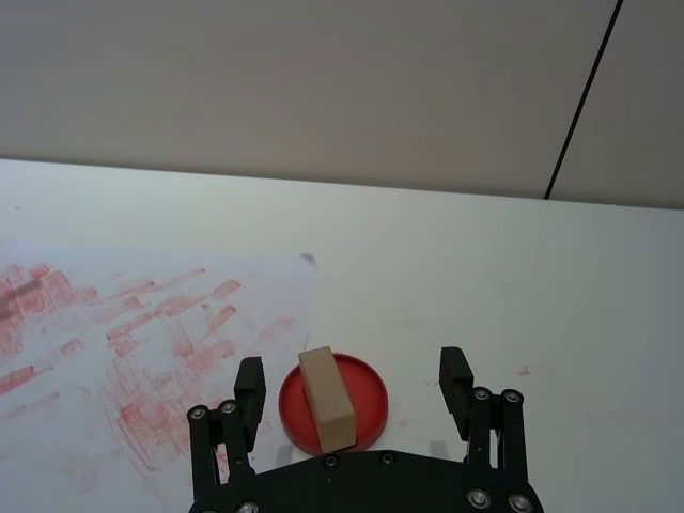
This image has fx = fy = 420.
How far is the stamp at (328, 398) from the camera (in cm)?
19.9
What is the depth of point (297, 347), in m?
0.281
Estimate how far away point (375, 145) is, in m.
0.436
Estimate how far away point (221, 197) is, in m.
0.413
